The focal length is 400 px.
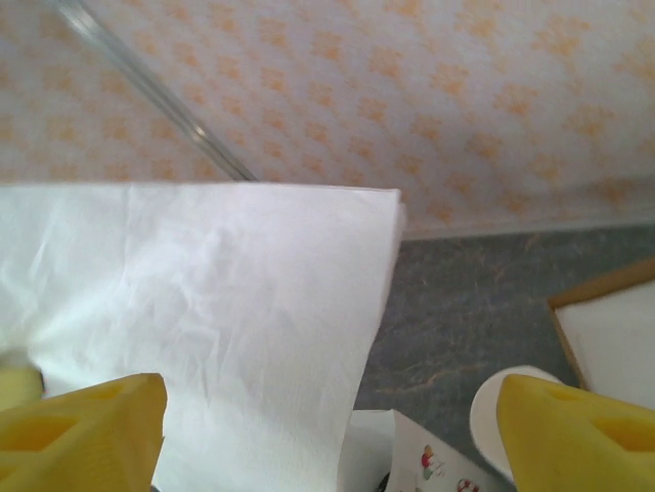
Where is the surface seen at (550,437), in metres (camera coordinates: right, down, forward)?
(0.040, 0.036, 0.073)

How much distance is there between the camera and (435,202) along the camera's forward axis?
30.42 inches

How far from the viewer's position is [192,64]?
75.1 cm

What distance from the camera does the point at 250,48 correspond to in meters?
0.66

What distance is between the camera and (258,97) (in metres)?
0.75

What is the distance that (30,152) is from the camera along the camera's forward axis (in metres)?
0.71

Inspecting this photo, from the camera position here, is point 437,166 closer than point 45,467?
No

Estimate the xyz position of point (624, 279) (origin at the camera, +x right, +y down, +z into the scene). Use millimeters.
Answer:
(354, 44, 479)

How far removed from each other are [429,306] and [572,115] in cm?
36.1

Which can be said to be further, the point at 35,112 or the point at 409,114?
the point at 35,112

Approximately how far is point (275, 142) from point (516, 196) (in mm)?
480

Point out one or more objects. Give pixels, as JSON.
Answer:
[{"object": "napkin", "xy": [205, 329]}]

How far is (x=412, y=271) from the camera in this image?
0.78 meters

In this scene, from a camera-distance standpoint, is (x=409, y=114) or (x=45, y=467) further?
(x=409, y=114)

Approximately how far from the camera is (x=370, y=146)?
73.0 centimetres

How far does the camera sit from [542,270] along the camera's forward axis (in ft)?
1.98

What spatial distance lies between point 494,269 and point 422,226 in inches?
8.64

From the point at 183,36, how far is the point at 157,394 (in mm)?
768
